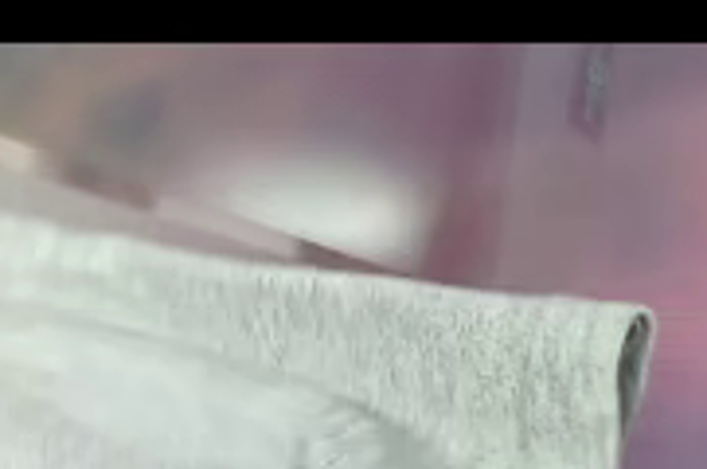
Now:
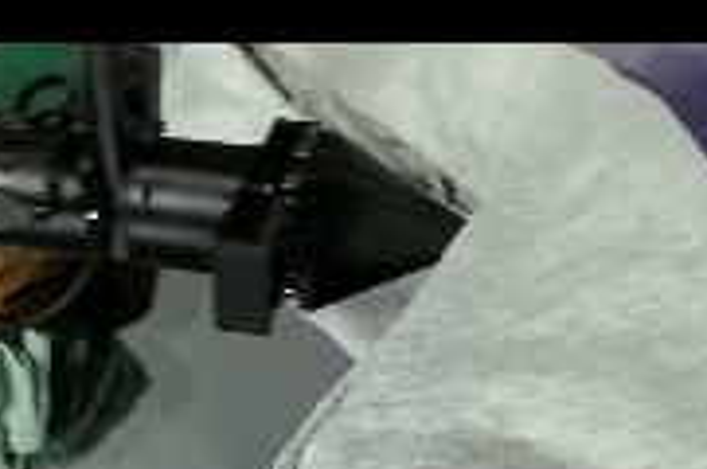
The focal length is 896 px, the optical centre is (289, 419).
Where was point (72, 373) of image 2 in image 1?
out of view
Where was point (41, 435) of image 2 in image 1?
out of view
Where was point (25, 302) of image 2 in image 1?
out of view
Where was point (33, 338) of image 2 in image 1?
out of view
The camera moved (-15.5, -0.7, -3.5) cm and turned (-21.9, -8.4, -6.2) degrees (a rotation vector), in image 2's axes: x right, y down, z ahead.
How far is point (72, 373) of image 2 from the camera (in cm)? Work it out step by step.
Same point in image 1: out of view, so can't triangulate
Depth by eye ≈ 86.8 cm
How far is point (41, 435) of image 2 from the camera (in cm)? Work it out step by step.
Same point in image 1: out of view, so can't triangulate
Depth by eye ≈ 87.0 cm
